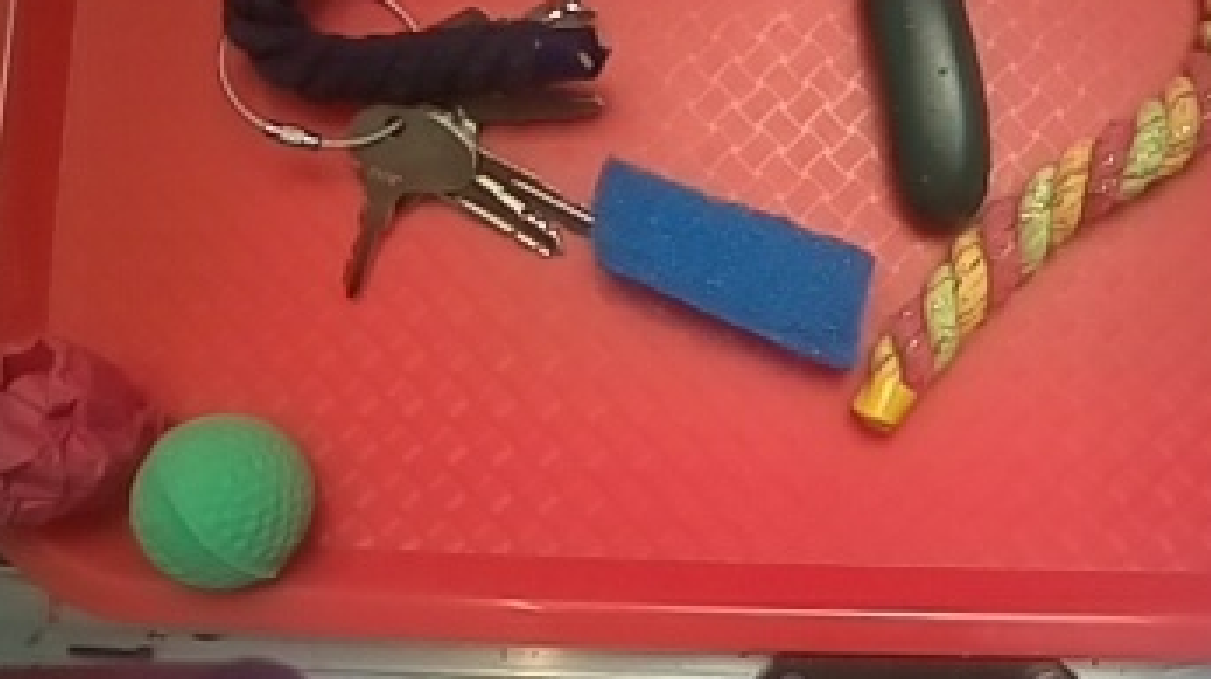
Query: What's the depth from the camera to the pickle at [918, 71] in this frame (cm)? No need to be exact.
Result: 28
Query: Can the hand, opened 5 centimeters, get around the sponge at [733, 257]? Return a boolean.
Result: true
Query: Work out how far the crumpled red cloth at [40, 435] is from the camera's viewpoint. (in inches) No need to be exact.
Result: 10
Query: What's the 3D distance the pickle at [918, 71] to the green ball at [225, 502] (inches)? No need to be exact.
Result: 8
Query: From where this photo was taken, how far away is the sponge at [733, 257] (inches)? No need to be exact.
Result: 11
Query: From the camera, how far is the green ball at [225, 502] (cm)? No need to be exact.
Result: 26
